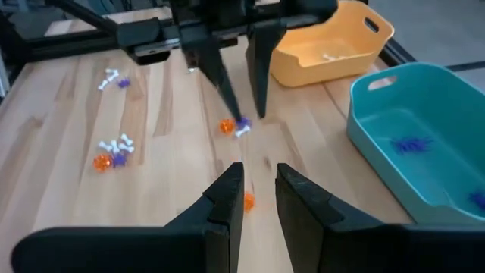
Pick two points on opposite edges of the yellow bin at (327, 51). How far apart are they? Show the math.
Real size ≈ 20.9 cm
Edges: (277, 80), (383, 19)
Size in pixels = √((383 − 277)² + (80 − 19)²) = 122 px
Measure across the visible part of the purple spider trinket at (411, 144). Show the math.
Real size ≈ 5.0 cm
Edges: (393, 146), (429, 143)
Size in pixels = √((429 − 393)² + (146 − 143)²) = 36 px
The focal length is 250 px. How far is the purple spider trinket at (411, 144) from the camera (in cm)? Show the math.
Depth = focal length × real size ÷ size in pixels = 250 × 5.0 ÷ 36 = 34.7 cm
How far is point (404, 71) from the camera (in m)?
0.34
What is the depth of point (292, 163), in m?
0.34
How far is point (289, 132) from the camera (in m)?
0.37
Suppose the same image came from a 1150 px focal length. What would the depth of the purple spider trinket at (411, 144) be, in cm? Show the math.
Depth = focal length × real size ÷ size in pixels = 1150 × 5.0 ÷ 36 = 159.7 cm
